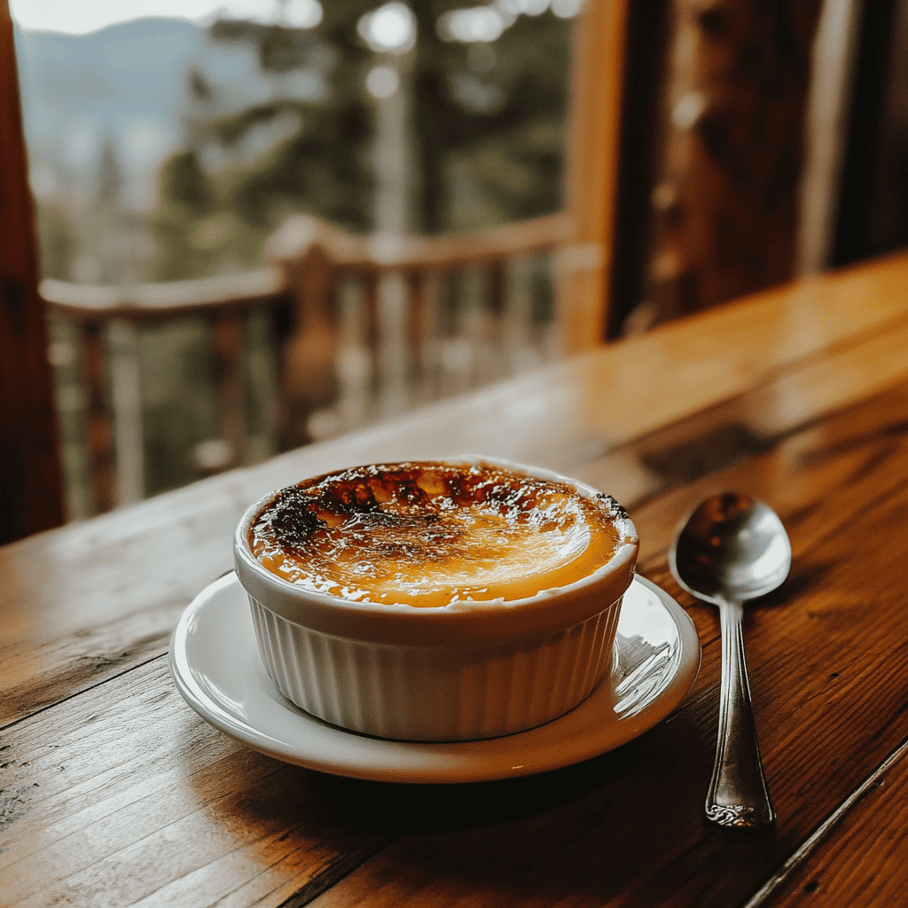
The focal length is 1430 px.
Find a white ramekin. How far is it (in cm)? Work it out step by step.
Pixel: (439, 648)
Edge pixels: (262, 653), (613, 643)
Apparent span = √((613 - 262)² + (653 - 643)²) = 351 px
Real span ≈ 8.2 cm
Distance from the camera = focal length · real span / apparent span = 1430 · 8.2 / 351 = 33.4 cm
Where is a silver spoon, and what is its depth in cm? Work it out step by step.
Pixel: (728, 579)
Edge pixels: (728, 492), (739, 825)
Apparent span = √((739 - 728)² + (825 - 492)²) = 333 px
Real span ≈ 9.9 cm
Distance from the camera = focal length · real span / apparent span = 1430 · 9.9 / 333 = 42.5 cm
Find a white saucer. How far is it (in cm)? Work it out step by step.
Pixel: (344, 752)
Edge pixels: (177, 686), (682, 697)
Apparent span = √((682 - 177)² + (697 - 686)²) = 505 px
Real span ≈ 12.1 cm
Distance from the camera = focal length · real span / apparent span = 1430 · 12.1 / 505 = 34.3 cm
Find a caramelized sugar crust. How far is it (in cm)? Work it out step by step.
Pixel: (434, 532)
Edge pixels: (249, 535), (616, 532)
Apparent span = √((616 - 249)² + (535 - 532)²) = 367 px
Real span ≈ 9.3 cm
Distance from the camera = focal length · real span / apparent span = 1430 · 9.3 / 367 = 36.2 cm
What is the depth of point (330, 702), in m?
0.338
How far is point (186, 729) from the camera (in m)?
0.356
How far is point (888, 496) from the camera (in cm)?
52.3
